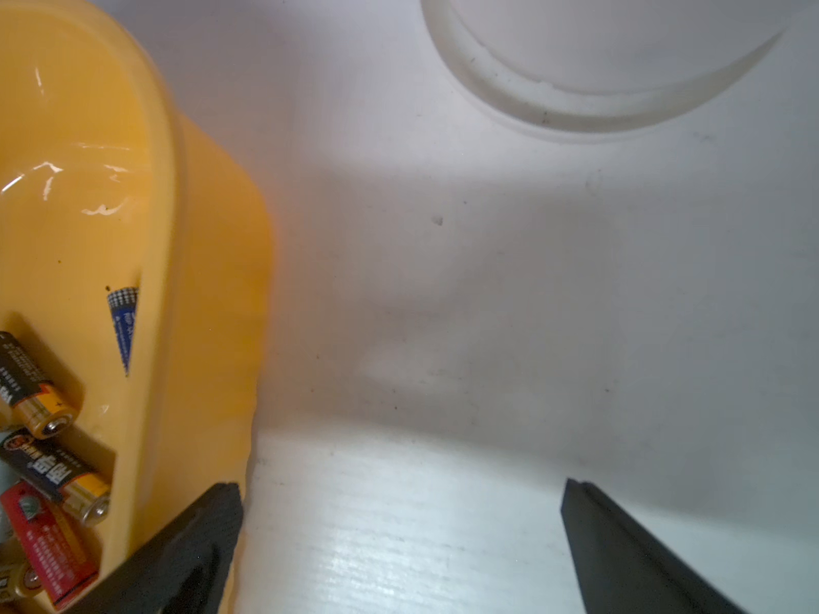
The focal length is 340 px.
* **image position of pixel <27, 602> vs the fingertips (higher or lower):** Lower
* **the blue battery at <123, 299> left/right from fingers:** 0.11 m left
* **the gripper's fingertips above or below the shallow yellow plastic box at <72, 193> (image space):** Below
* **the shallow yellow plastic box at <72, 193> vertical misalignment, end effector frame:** 0.06 m up
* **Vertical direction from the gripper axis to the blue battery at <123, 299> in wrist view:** Up
